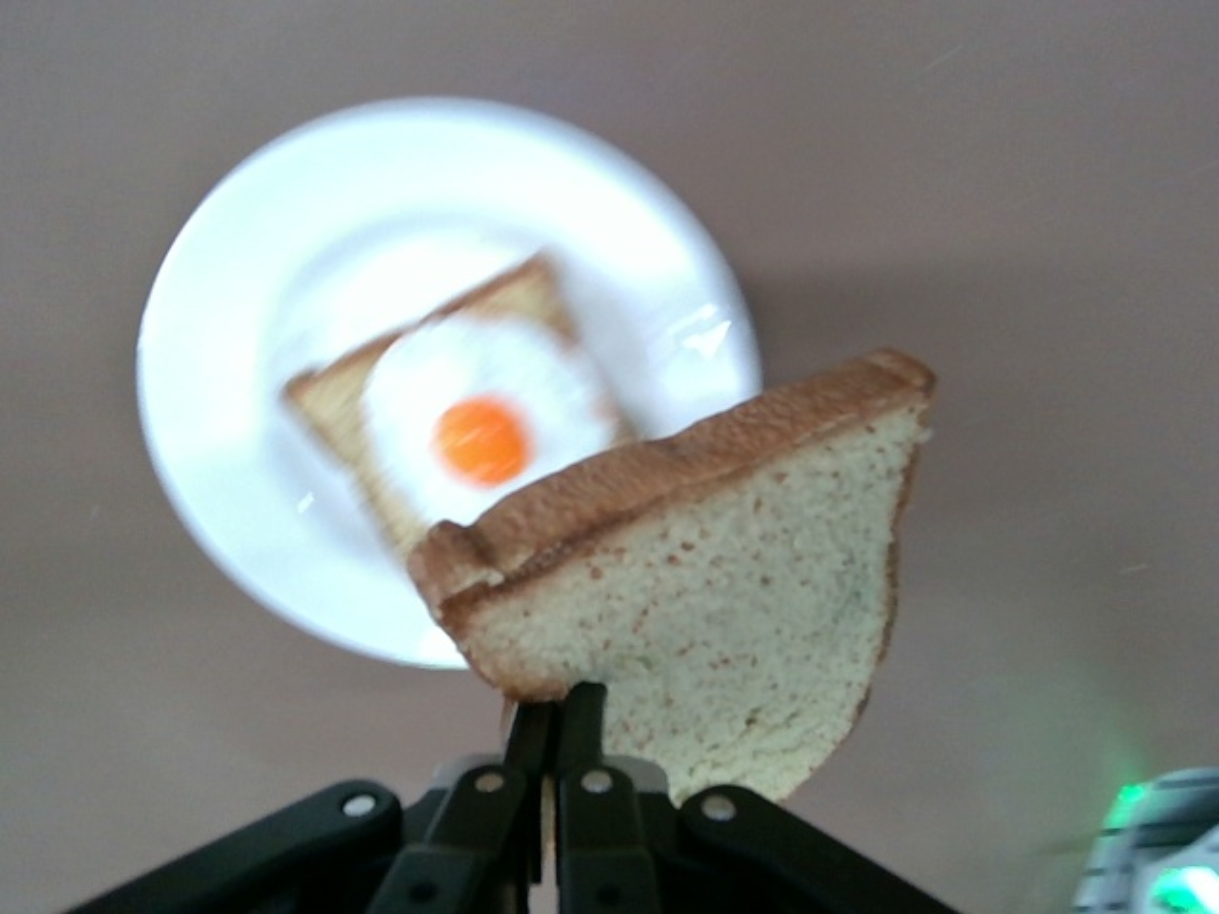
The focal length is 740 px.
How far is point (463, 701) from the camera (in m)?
0.382
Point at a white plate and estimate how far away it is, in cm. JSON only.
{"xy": [387, 204], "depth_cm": 25.6}
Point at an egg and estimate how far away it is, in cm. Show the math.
Pixel: (480, 404)
Opposite edges: (378, 460), (580, 350)
Size in pixels = sqrt((580 - 378)^2 + (460 - 350)^2) = 230 px
True size: about 8.7 cm
Distance from the camera = focal length * true size / size in pixels = 740 * 8.7 / 230 = 28.0 cm
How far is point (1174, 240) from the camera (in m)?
0.295
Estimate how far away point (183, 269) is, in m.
0.249
